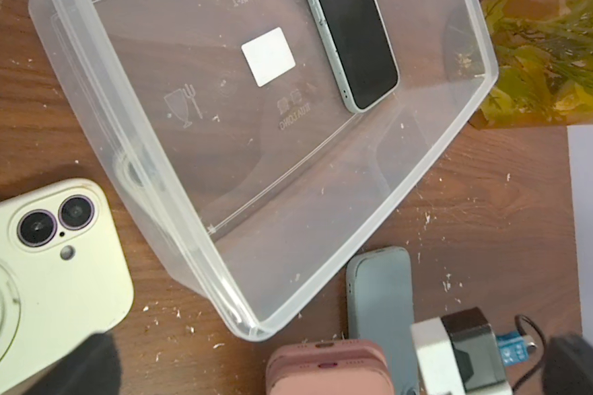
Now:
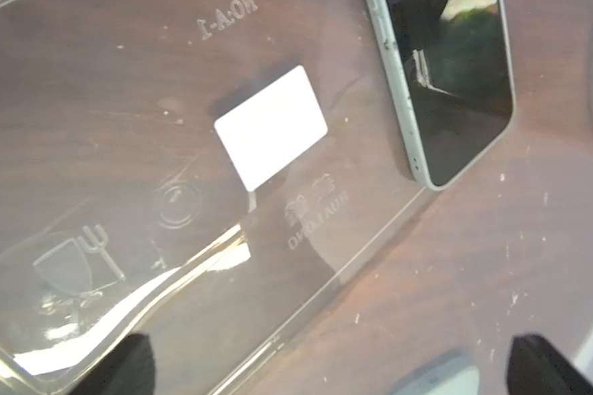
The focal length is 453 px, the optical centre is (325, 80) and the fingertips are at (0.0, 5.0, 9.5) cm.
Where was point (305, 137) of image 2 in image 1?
[284, 65]
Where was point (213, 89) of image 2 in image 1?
[240, 32]
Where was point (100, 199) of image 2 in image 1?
[191, 75]
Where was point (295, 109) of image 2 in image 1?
[278, 48]
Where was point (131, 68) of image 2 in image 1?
[204, 15]
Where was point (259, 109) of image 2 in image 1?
[261, 44]
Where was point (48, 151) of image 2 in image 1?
[170, 46]
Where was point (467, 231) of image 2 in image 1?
[384, 153]
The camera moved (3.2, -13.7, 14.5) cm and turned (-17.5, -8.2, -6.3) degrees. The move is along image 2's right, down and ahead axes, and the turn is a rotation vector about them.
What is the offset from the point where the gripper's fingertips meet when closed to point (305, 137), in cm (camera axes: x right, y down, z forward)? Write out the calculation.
Match in image 1: (284, 65)
Lens distortion: small
Corrected for the turn = (284, 65) rotated by (17.5, 8.2, 6.3) degrees = (359, -80)
Shift in y = -80 - 137 = -217 px
Pixels from centre = -80 - 80 = -160 px
Depth = (focal length × move down - pixels from centre × move ahead) / shift = (453 × (-13.7) - (-160) × 14.5) / (-217) = (-6206.1 - (-2320)) / (-217) = -3886.1 / (-217) = 17.9 cm
Right of the camera ≈ -0.8 cm
Down from the camera ≈ 2.1 cm
From the fingertips = (right, down, depth) - fingertips = (-0.8, 2.1, 17.9) - (0.0, 5.0, 9.5) = (-0.8, -2.9, 8.4) cm
Between the fingers? no
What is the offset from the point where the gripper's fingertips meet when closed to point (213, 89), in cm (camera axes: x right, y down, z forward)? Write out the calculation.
Match in image 1: (240, 32)
Lens distortion: small
Corrected for the turn = (240, 32) rotated by (17.5, 8.2, 6.3) degrees = (316, -122)
Shift in y = -122 - 89 = -211 px
Pixels from centre = -122 - 80 = -202 px
Depth = (focal length × move down - pixels from centre × move ahead) / shift = (453 × (-13.7) - (-202) × 14.5) / (-211) = (-6206.1 - (-2929)) / (-211) = -3277.1 / (-211) = 15.5 cm
Right of the camera = (x - centre x) × depth / focal length = (213 - 325) × 15.5 / 453 = -3.8 cm
Down from the camera = (y - centre y) × depth / focal length = (89 - 80) × 15.5 / 453 = 0.3 cm
From the fingertips = (right, down, depth) - fingertips = (-3.8, 0.3, 15.5) - (0.0, 5.0, 9.5) = (-3.8, -4.7, 6.0) cm
Between the fingers? no
